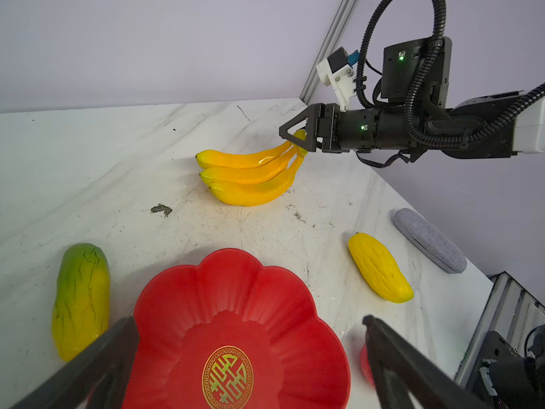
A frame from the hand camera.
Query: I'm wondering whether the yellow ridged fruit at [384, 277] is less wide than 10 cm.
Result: yes
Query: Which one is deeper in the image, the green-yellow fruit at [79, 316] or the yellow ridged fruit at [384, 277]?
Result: The yellow ridged fruit lies farther out.
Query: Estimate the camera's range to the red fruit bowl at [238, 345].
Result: Roughly 28.3 cm from the viewpoint.
